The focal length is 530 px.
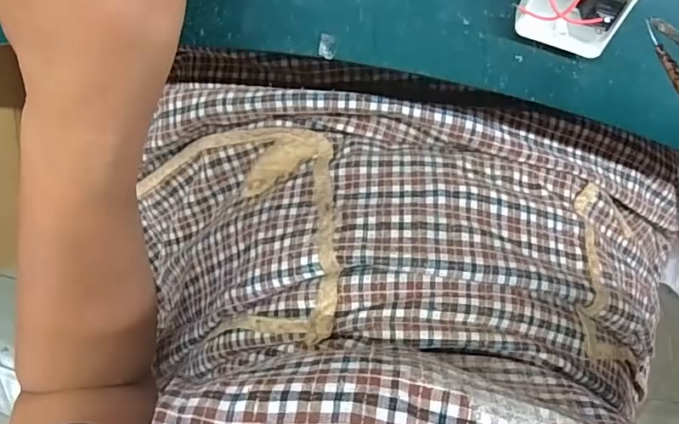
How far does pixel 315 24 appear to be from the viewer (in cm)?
21.3

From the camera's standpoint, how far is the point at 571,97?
0.684ft

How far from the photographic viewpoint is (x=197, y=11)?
0.702ft

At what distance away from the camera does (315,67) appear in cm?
30.3

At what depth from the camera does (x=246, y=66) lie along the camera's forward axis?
1.027ft

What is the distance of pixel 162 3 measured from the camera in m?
0.150

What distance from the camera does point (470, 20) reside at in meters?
0.203

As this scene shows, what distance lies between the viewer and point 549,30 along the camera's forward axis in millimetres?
188
